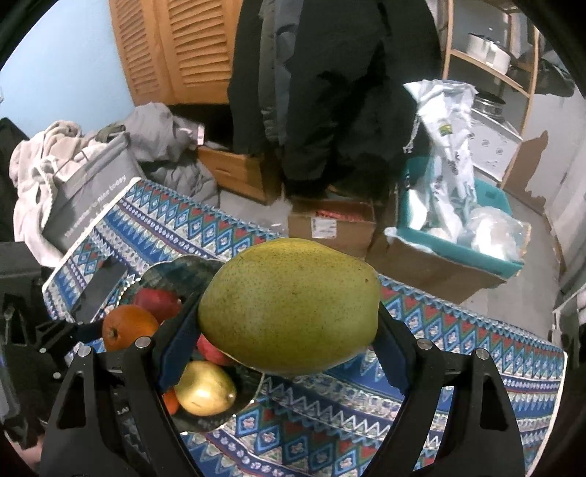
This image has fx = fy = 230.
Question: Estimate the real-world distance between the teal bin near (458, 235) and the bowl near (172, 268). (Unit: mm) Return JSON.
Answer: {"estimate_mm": 565}

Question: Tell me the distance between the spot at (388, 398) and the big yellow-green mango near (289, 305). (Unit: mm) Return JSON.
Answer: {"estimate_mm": 248}

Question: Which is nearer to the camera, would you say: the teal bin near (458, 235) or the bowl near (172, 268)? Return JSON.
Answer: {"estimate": "bowl"}

